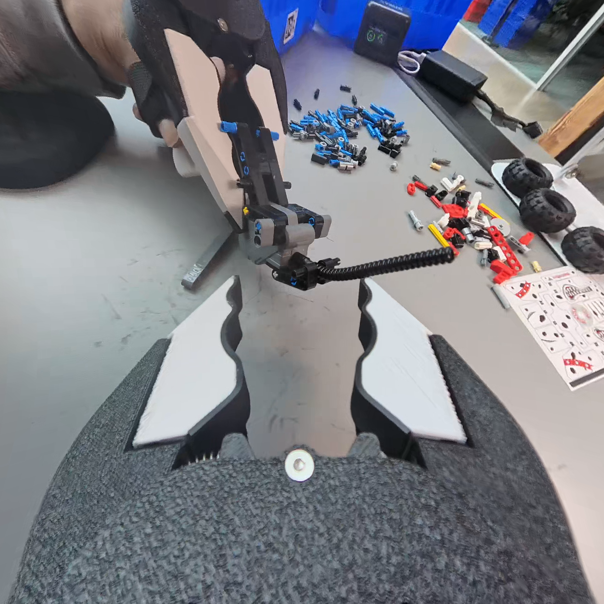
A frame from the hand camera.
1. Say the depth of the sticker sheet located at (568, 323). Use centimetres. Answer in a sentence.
The camera sees the sticker sheet located at (568, 323) at a depth of 25 cm.
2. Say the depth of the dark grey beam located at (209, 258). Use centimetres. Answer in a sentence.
The camera sees the dark grey beam located at (209, 258) at a depth of 19 cm.
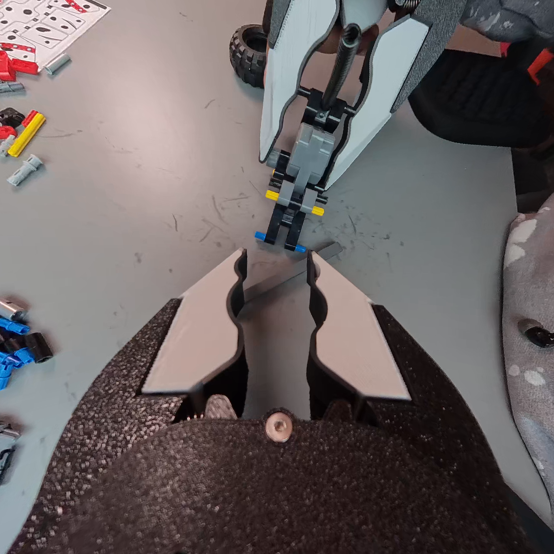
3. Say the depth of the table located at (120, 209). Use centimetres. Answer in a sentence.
The camera sees the table located at (120, 209) at a depth of 17 cm.
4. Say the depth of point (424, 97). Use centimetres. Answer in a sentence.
The camera sees point (424, 97) at a depth of 25 cm.
